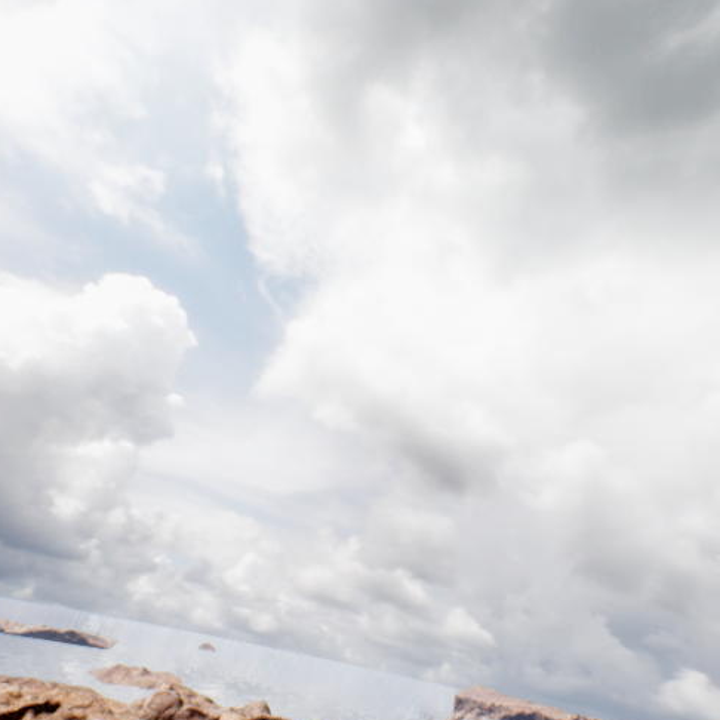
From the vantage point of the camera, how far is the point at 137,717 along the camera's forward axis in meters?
73.2

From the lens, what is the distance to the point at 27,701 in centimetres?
6095

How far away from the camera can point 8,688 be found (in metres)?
62.7

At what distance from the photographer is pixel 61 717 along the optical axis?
5449cm

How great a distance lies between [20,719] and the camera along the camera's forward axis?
57.1m
